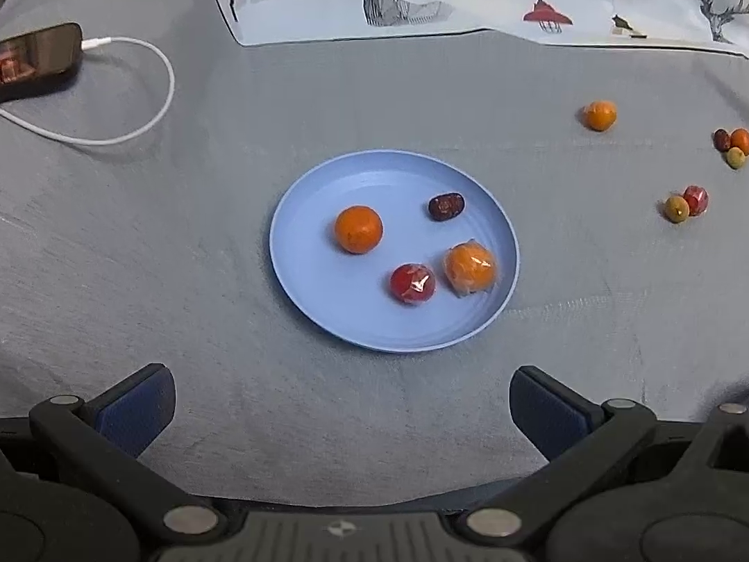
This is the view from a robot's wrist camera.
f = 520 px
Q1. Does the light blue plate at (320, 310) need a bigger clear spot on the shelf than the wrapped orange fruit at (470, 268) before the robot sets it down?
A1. yes

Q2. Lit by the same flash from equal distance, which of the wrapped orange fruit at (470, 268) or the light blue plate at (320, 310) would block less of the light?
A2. the wrapped orange fruit

